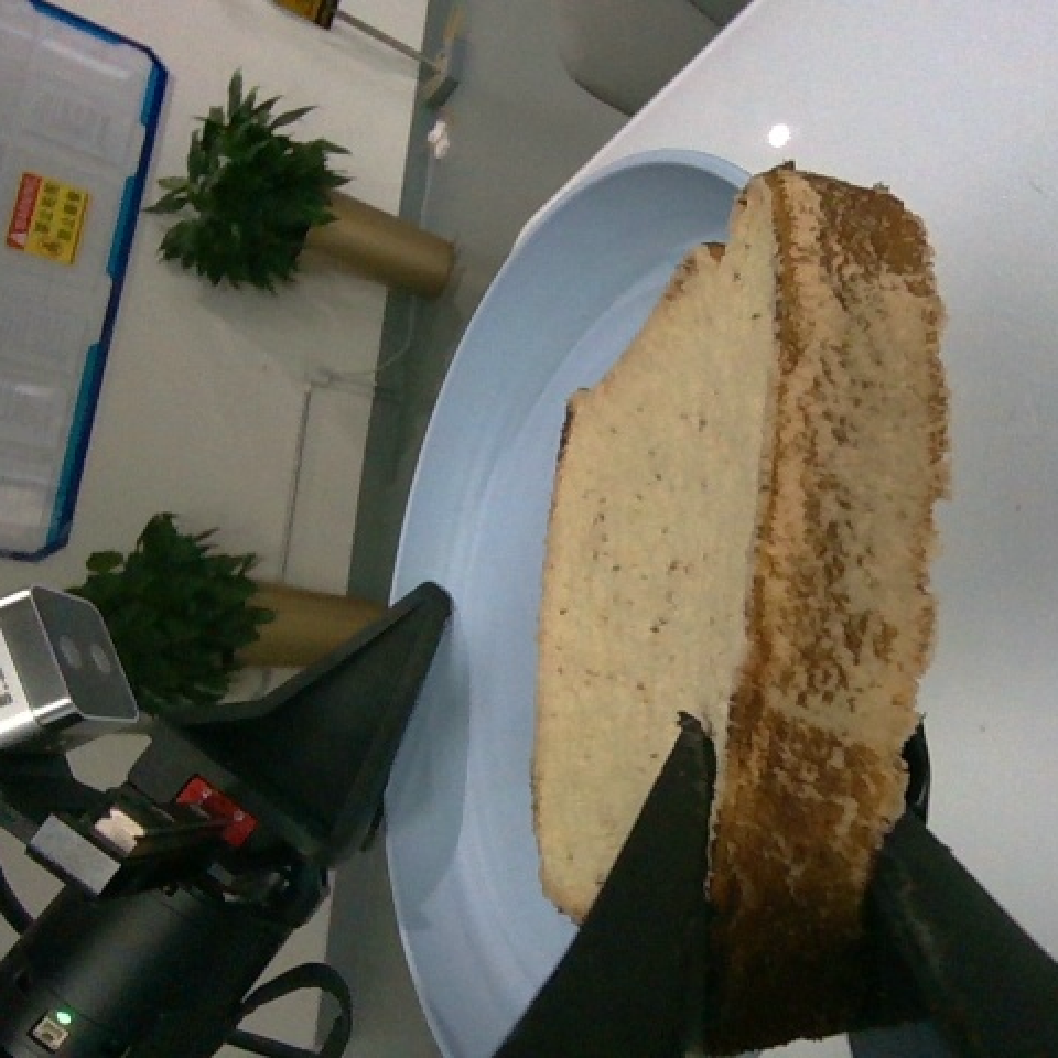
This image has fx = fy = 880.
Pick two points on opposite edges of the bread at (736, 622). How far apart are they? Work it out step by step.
Actual size ≈ 7.1 cm
Edge pixels: (711, 898), (778, 169)
Apparent size = √((778 − 711)² + (898 − 169)²) = 732 px
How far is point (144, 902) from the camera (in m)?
0.225
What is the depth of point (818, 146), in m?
0.602
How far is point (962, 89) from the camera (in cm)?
51.0
